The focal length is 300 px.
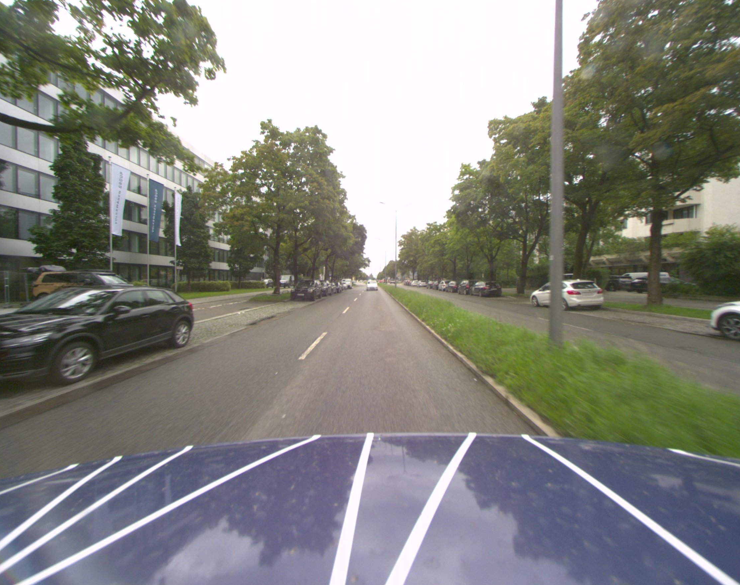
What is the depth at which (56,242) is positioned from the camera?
2028 cm

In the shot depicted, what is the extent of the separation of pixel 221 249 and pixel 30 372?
165 ft

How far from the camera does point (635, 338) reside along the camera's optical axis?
336 inches

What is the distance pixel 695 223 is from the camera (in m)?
30.6

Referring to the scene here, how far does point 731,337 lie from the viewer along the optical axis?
8.14 metres

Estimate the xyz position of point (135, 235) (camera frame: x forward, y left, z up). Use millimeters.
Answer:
(32477, 25184, 6160)

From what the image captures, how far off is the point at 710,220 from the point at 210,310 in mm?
45666

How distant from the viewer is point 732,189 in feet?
97.6

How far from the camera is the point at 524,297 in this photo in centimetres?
2518

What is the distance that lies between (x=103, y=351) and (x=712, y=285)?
93.9 feet

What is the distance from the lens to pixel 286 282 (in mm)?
50776

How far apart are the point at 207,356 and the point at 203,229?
115ft

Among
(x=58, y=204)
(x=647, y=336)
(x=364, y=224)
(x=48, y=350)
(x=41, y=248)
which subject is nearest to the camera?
(x=48, y=350)

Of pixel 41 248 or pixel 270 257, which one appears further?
pixel 270 257

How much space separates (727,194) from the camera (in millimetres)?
29783

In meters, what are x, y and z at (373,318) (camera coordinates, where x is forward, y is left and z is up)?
(12.71, -0.19, -1.07)

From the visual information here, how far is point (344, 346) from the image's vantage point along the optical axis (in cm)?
765

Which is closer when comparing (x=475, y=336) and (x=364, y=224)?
(x=475, y=336)

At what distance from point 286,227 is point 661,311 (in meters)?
20.2

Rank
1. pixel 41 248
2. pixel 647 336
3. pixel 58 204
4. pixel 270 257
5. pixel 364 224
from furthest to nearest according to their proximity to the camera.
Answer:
1. pixel 270 257
2. pixel 364 224
3. pixel 58 204
4. pixel 41 248
5. pixel 647 336

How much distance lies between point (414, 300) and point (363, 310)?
282cm

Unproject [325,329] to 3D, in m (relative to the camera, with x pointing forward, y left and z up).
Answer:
(10.48, 1.53, -1.27)

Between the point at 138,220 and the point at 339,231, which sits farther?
the point at 138,220
